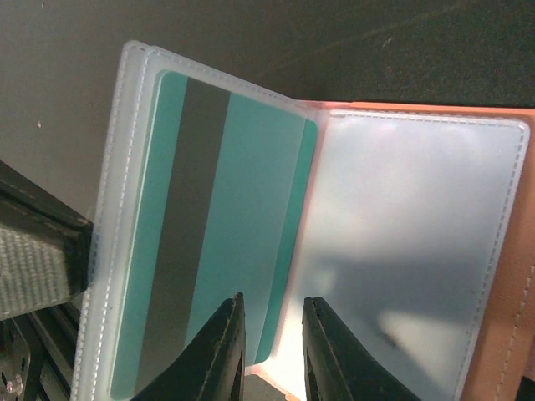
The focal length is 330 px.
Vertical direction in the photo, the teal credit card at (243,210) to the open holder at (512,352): down.
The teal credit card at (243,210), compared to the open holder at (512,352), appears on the left side in the image.
